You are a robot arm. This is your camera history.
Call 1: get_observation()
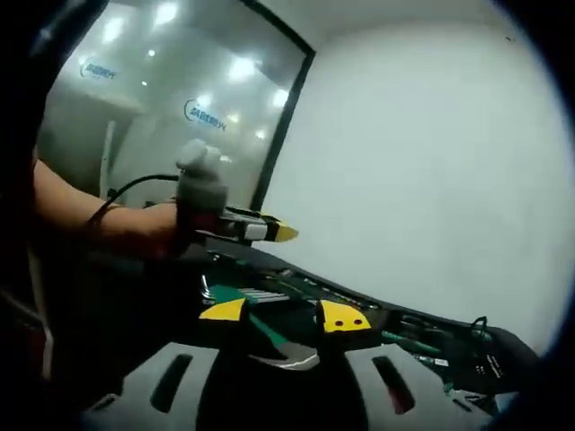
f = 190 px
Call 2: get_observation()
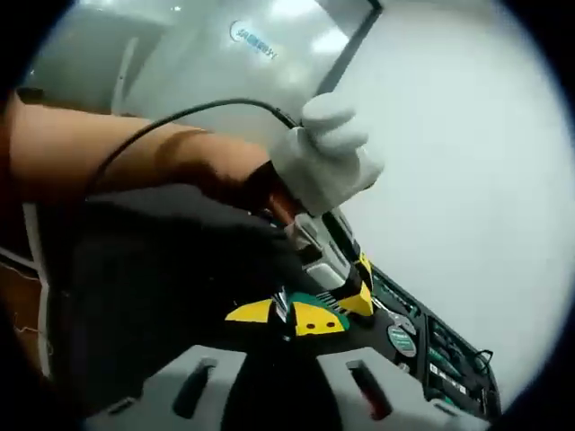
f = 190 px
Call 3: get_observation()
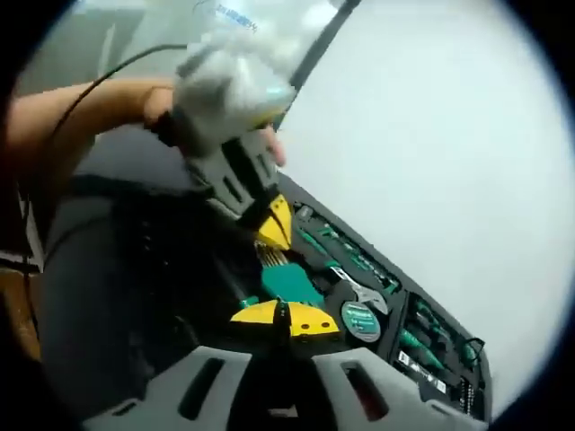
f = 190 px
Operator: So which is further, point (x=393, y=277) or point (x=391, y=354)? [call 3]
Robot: That's point (x=393, y=277).
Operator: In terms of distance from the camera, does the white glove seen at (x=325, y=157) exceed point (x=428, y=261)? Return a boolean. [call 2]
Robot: False
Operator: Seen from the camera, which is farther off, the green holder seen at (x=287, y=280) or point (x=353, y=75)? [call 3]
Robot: That's point (x=353, y=75).
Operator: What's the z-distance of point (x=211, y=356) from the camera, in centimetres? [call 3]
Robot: The camera is 5.0 centimetres from point (x=211, y=356).
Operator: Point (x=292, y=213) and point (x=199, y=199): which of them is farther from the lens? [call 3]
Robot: The farther one is point (x=292, y=213).
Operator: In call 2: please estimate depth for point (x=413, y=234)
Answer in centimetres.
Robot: Estimated at 50.2 centimetres.
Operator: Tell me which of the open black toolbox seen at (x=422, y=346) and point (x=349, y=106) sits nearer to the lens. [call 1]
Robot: It's the open black toolbox seen at (x=422, y=346).
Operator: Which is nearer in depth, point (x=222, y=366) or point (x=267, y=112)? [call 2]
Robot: Should be point (x=222, y=366).
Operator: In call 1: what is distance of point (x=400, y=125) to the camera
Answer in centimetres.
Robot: About 59.8 centimetres.
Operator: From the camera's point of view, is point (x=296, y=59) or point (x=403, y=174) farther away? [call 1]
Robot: Point (x=296, y=59).
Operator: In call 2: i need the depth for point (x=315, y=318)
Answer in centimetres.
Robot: It's about 8.6 centimetres away.
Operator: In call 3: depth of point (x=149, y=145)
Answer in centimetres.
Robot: I'd estimate 36.1 centimetres.
